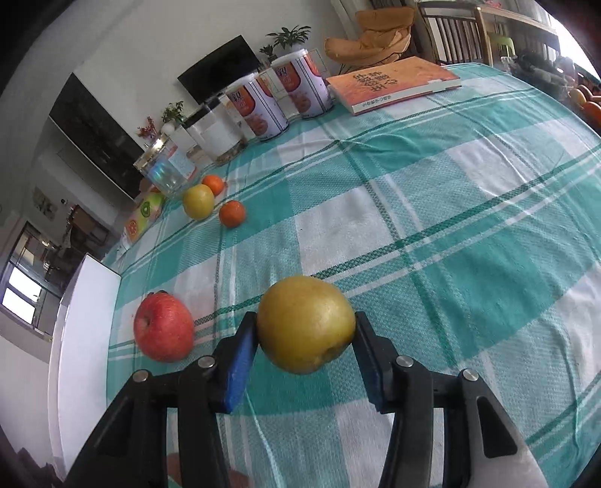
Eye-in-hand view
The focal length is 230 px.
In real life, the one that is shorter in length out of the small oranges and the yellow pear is the small oranges.
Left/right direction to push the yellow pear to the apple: left.
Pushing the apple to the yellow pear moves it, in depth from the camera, closer
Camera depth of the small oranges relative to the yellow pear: farther.
